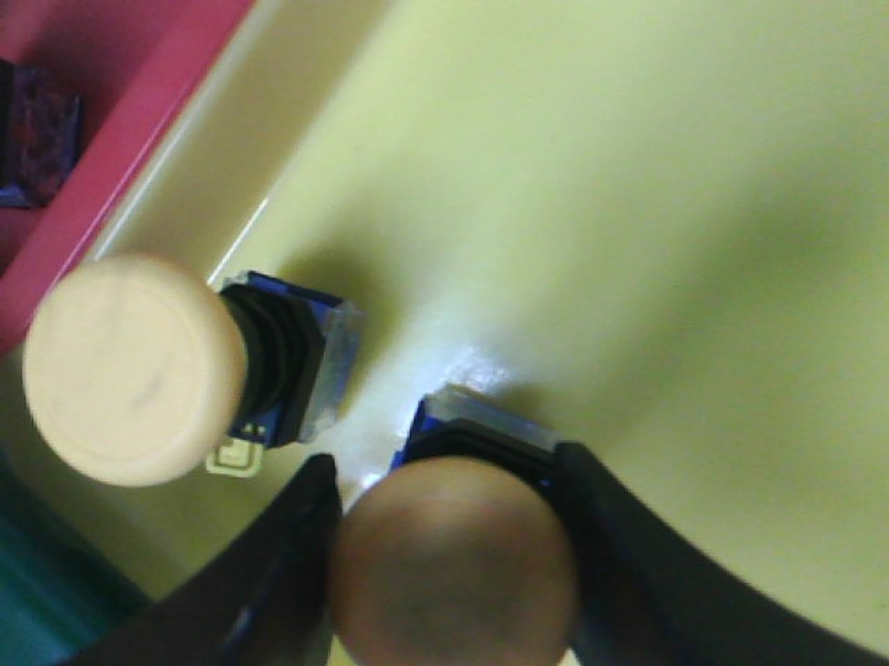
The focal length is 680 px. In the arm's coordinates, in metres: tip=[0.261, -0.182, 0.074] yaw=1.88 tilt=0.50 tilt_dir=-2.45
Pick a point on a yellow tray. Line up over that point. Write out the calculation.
Yellow tray: at (603, 215)
Where the gripper would land: (458, 504)
Gap right in the picture ≈ 0.027 m
Gap up in the picture ≈ 0.063 m
Picture right, in the arm's axes = (cos(yaw), sin(yaw)) = (cos(1.88), sin(1.88)) = (-0.304, 0.953)
Picture up, in the arm's axes = (-sin(yaw), cos(yaw)) = (-0.953, -0.304)
Move = gap right · picture right + gap up · picture up = 0.027 · (-0.304, 0.953) + 0.063 · (-0.953, -0.304) = (-0.068, 0.007) m
Target = tip + move = (0.261, -0.182) + (-0.068, 0.007) = (0.193, -0.175) m
Length of the move = √((-0.068)² + 0.007²) = 0.068 m
Lined up before the move (within 0.02 m)? 0.068 ≥ 0.02, so no
